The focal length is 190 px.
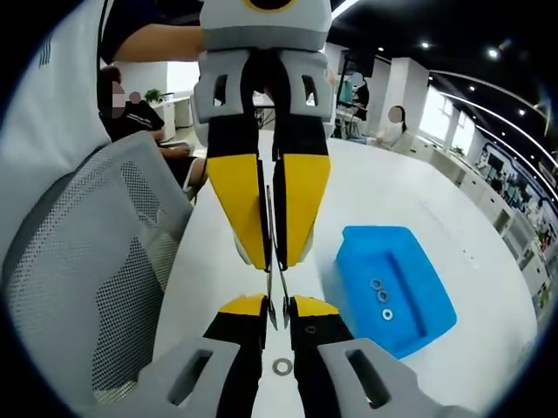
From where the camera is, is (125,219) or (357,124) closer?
(125,219)

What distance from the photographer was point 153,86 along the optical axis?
2.810m

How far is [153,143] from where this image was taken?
0.217m

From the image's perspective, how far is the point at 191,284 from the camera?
189 mm

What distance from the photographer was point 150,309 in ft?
0.577

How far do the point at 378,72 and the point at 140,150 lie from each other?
198.19 inches

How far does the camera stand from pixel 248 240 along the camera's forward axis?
0.072 meters

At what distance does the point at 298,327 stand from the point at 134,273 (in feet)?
0.726

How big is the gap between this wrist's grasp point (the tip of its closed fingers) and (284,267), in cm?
6.3

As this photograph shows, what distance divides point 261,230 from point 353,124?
2614mm

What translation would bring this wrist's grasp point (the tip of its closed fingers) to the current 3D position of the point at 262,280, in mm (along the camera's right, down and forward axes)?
(-25, 19, 84)

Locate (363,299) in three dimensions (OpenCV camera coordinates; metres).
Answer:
(0.086, 0.089, 0.163)

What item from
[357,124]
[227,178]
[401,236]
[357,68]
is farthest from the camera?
[357,124]

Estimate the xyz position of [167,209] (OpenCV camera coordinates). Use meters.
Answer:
(-0.182, -0.006, 0.259)

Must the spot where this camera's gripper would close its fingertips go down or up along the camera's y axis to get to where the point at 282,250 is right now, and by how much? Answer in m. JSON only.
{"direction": "up", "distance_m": 0.046}

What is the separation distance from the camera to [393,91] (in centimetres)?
293.1

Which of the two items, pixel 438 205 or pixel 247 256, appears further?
pixel 438 205

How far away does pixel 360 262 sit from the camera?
0.790ft

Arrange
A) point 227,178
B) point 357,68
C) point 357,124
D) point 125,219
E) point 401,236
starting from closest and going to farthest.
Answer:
1. point 227,178
2. point 125,219
3. point 401,236
4. point 357,68
5. point 357,124

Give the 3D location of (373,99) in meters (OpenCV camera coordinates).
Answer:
(2.248, -2.749, 3.424)

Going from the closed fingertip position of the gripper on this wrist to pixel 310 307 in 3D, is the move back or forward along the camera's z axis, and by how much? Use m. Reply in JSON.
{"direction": "back", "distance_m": 0.039}

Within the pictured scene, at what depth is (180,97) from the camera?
10.801 ft

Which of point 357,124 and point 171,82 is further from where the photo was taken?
point 171,82

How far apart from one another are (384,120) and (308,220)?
4771 millimetres

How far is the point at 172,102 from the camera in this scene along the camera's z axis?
2518 mm

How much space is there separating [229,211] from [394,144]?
2376 millimetres

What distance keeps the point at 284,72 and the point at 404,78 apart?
14.850ft
